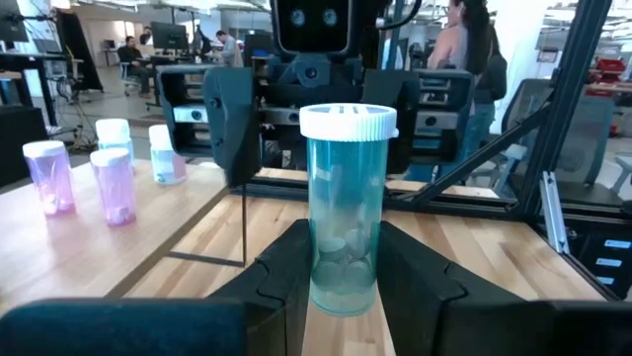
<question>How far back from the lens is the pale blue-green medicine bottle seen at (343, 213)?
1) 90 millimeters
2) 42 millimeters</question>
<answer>1</answer>
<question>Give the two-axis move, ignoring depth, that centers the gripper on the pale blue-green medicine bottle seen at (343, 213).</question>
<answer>Left by 3 millimeters / up by 16 millimeters.</answer>
